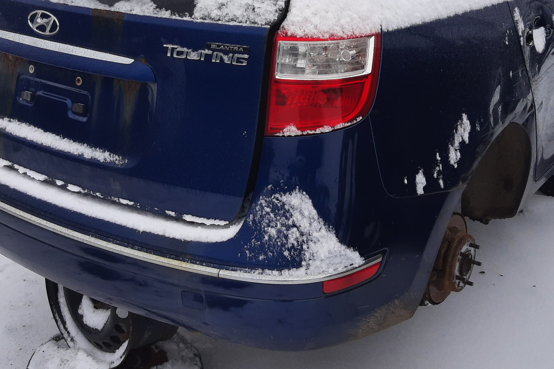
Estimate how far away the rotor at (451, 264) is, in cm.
207.7
